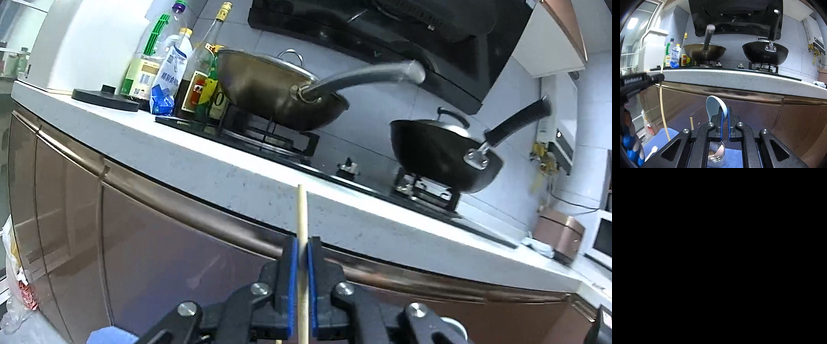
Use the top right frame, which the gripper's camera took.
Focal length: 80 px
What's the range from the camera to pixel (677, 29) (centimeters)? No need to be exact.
62 cm
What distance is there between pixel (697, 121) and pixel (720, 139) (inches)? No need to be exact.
10 in
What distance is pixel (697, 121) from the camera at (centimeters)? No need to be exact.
29 cm
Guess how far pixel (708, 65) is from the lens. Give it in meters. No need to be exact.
0.55 m
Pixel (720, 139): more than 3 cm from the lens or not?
yep
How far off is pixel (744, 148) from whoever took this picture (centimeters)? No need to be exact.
5 cm
